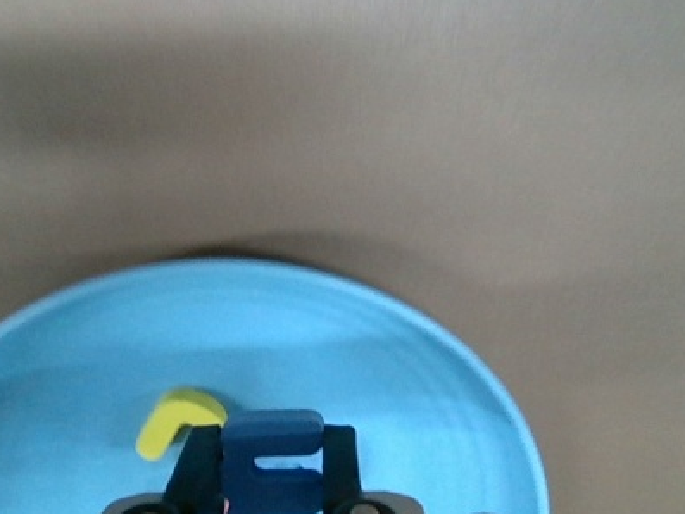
Input: depth check: the dark blue letter at pixel (273, 488) beyond point (185, 250)? Reply YES or NO.
Output: NO
Input: Find the real distance, not the image one, between point (183, 313) and the dark blue letter at pixel (273, 488). I need it in cm.
Output: About 6.5 centimetres
Input: What's the camera depth reading for point (95, 107)? I need it in cm.
Output: About 17.5 centimetres
Input: What's the distance to point (118, 445) from the camera position? I need it in cm.
Output: About 20.7 centimetres
Input: Depth estimate for point (183, 313), please. I need it in cm.
Output: About 19.0 centimetres
